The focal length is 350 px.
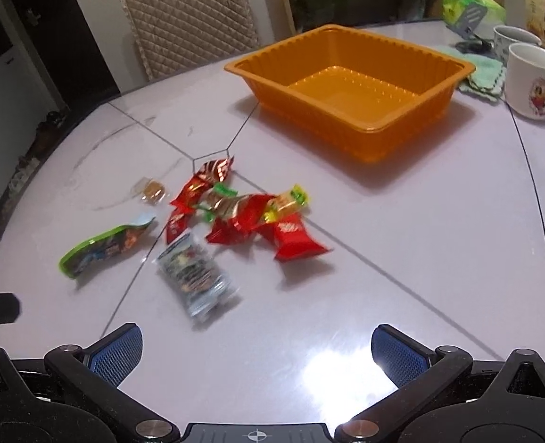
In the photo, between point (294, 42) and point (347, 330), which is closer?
point (347, 330)

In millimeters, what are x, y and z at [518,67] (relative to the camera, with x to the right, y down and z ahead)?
(313, -200, 337)

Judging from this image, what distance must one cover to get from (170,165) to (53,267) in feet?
0.653

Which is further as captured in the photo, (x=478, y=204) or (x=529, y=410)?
(x=478, y=204)

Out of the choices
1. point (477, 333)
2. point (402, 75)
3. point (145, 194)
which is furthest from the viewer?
point (402, 75)

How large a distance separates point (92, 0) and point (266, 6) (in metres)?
0.743

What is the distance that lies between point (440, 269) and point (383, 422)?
241mm

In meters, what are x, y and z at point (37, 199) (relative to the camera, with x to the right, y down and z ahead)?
(-0.381, -0.041, 0.484)

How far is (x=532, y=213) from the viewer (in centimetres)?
28.0

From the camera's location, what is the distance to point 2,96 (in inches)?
79.66

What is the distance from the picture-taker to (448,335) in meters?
0.230

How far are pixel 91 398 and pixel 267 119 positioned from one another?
45.0cm

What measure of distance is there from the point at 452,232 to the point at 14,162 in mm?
2822

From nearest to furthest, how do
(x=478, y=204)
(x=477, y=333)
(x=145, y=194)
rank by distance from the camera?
(x=477, y=333) → (x=478, y=204) → (x=145, y=194)

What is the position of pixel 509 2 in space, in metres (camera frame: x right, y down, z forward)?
(0.937, -0.875, 0.948)

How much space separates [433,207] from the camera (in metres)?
0.311

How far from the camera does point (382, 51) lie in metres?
0.459

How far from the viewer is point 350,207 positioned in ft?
1.094

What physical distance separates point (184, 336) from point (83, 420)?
0.769ft

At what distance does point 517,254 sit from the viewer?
257 mm

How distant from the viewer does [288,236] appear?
0.282m

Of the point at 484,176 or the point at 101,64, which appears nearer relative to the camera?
the point at 484,176

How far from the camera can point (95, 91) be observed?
2.767 meters
